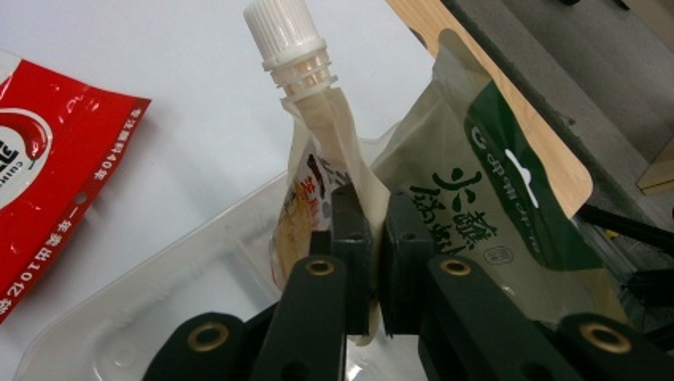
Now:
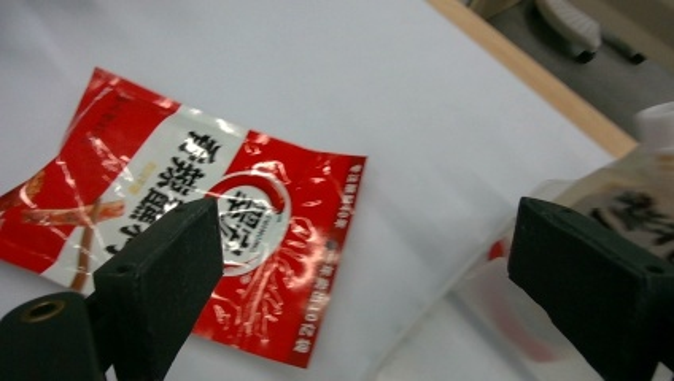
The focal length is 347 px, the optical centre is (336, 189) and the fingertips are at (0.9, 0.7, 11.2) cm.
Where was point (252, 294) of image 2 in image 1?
out of view
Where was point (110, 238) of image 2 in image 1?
out of view
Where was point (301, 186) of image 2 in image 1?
[69, 130]
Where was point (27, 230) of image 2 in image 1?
out of view
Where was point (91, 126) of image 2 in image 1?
out of view
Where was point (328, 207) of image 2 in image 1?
[92, 155]
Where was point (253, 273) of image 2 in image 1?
out of view
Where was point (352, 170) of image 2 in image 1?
[132, 115]
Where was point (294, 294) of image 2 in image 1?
[18, 250]
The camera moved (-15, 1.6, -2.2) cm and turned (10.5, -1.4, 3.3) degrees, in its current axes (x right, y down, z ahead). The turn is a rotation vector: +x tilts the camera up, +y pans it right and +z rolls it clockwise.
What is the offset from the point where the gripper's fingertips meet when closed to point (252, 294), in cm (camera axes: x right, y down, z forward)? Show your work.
Match in image 1: out of view, so can't triangulate
Depth by eye ≈ 21.2 cm
Right of the camera = (x − centre x) × depth / focal length = (252 − 336) × 21.2 / 347 = -5.1 cm
Down from the camera = (y − centre y) × depth / focal length = (294 − 189) × 21.2 / 347 = 6.4 cm
From the fingertips = (right, down, depth) − fingertips = (-5.1, 6.4, 21.2) − (0.9, 0.7, 11.2) = (-6.0, 5.7, 10.0) cm
Between the fingers? no
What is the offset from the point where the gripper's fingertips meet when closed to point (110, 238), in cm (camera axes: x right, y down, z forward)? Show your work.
Match in image 1: out of view, so can't triangulate
Depth by eye ≈ 21.0 cm
Right of the camera = (x − centre x) × depth / focal length = (110 − 336) × 21.0 / 347 = -13.7 cm
Down from the camera = (y − centre y) × depth / focal length = (238 − 189) × 21.0 / 347 = 3.0 cm
From the fingertips = (right, down, depth) − fingertips = (-13.7, 3.0, 21.0) − (0.9, 0.7, 11.2) = (-14.6, 2.3, 9.8) cm
Between the fingers? no
